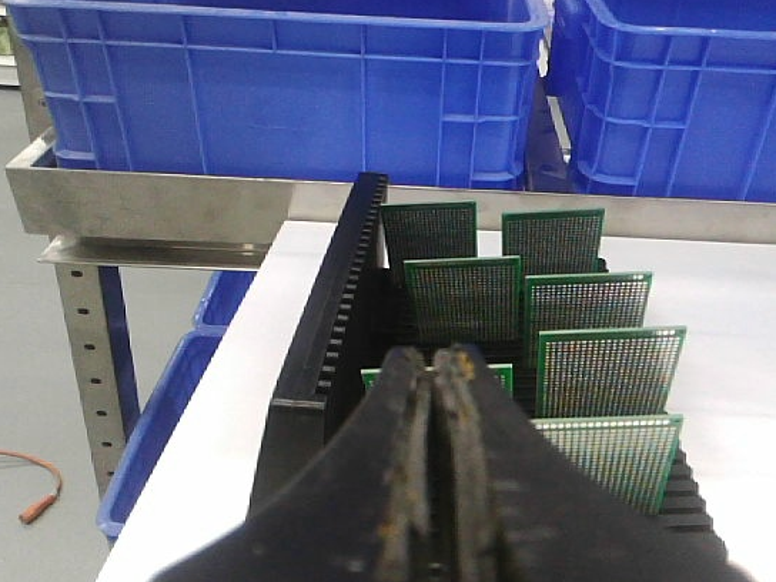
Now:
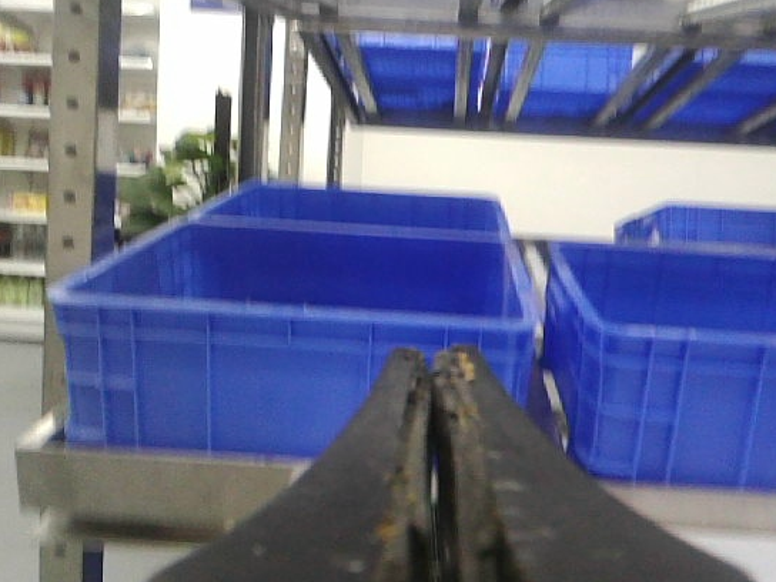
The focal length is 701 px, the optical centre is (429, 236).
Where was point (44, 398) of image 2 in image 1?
[30, 126]
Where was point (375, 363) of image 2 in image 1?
[370, 73]
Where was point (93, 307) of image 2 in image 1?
[54, 8]
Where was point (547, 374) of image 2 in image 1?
[551, 100]
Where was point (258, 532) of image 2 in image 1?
on the gripper
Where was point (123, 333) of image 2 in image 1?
[92, 40]
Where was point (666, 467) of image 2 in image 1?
[670, 174]
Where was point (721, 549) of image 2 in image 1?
[715, 249]
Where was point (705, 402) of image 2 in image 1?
[718, 107]
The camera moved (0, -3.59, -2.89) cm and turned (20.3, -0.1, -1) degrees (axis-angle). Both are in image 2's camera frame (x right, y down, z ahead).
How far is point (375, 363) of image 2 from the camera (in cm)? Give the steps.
In image 1: (370, 73)
Lens distortion: small
With the camera's turn undone = (370, 73) rotated by (-20.3, 0.1, 1) degrees = (373, 324)
Parallax in y = 324 − 363 = -39 px
Pixels from centre = 324 − 236 = 88 px
Depth = (focal length × move down − pixels from centre × move ahead) ÷ parallax = (701 × (-3.59) − 88 × (-2.89)) ÷ (-39) = (-2516.59 − (-254.32)) ÷ (-39) = -2262.27 ÷ (-39) = 58.0 cm
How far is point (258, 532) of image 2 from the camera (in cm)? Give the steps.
In image 1: it moves with the camera, so can't triangulate
Depth ≈ 6.3 cm
